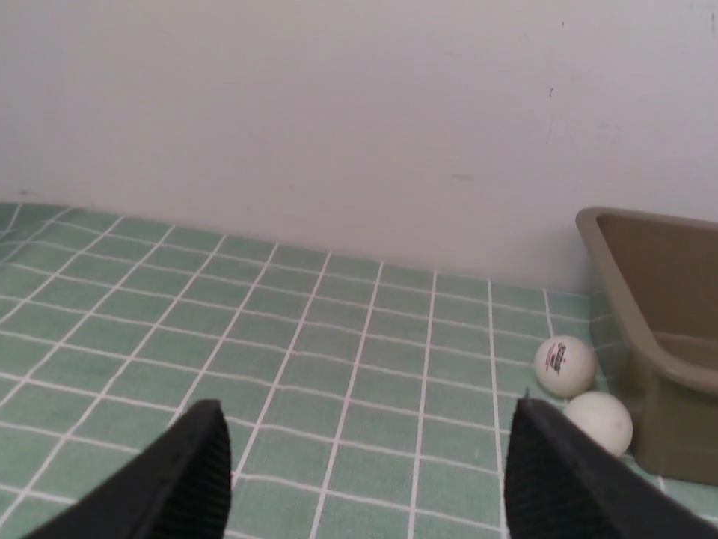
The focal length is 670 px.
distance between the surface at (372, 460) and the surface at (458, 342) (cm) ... 14.7
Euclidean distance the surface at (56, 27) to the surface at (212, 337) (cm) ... 28.7
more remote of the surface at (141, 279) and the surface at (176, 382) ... surface at (141, 279)
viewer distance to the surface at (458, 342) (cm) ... 50.2
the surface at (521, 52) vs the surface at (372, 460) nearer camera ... surface at (372, 460)
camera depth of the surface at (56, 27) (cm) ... 54.1
